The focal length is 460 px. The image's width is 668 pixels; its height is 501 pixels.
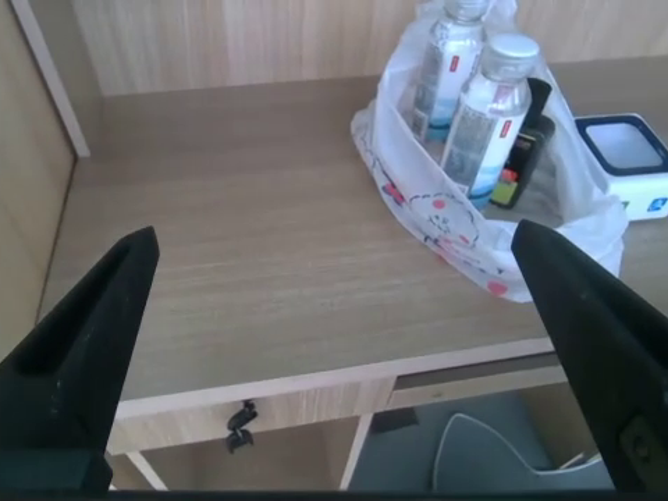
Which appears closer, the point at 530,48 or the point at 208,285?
the point at 530,48

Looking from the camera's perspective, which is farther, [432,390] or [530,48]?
[432,390]

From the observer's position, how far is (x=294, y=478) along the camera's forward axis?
80.8cm

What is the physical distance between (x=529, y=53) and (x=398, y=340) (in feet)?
0.778

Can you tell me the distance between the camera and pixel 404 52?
1.560 ft

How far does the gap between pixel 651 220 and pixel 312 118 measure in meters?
0.390

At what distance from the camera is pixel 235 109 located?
1.924ft

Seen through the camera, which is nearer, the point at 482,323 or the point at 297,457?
the point at 482,323

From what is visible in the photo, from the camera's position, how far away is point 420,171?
42.4 cm

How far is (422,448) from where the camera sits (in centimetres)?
100.3

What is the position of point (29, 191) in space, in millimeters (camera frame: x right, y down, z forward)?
(-270, -52, 382)

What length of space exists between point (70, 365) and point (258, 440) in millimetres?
839

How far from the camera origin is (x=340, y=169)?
52.5 centimetres

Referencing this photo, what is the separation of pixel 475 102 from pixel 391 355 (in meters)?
0.211

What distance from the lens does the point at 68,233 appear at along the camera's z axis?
1.416 feet

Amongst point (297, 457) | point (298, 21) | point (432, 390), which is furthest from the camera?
point (297, 457)

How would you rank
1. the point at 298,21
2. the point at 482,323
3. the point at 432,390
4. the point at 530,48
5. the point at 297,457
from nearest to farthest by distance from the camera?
the point at 530,48
the point at 482,323
the point at 432,390
the point at 298,21
the point at 297,457

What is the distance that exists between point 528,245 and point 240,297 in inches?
12.20

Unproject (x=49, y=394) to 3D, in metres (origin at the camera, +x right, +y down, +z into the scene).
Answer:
(-0.048, 0.024, 0.072)

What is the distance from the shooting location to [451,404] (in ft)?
3.534

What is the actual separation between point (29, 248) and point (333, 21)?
1.476ft

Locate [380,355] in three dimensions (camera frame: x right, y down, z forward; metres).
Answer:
(0.036, 0.086, 0.376)

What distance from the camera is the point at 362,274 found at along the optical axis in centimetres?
43.0
